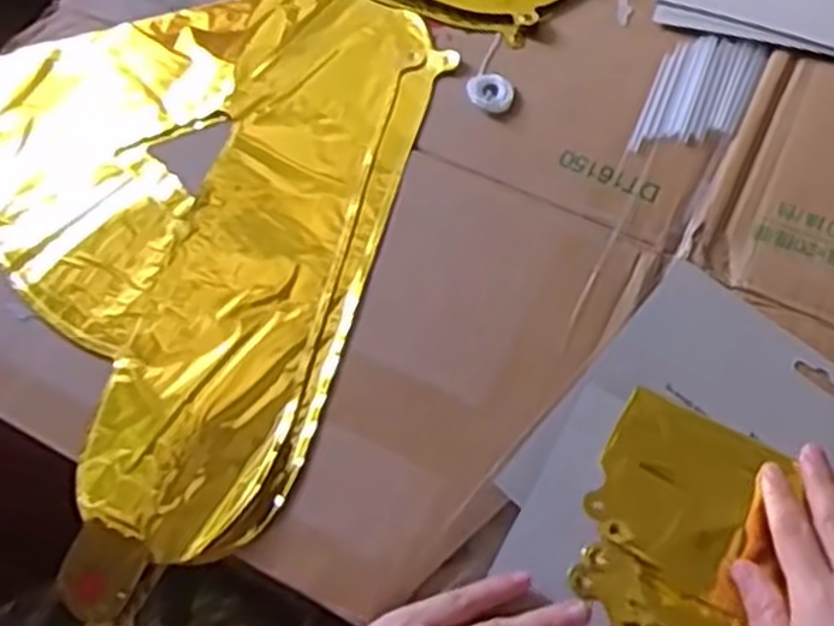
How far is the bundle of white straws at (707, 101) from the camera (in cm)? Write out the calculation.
Endpoints: (627, 149), (769, 50)
True size ≈ 11.0 cm
Apparent size = √((769 - 627)² + (149 - 50)²) = 173 px
Focal length ≈ 940 px
Distance from the camera = focal length · true size / apparent size = 940 · 11.0 / 173 = 59.8 cm
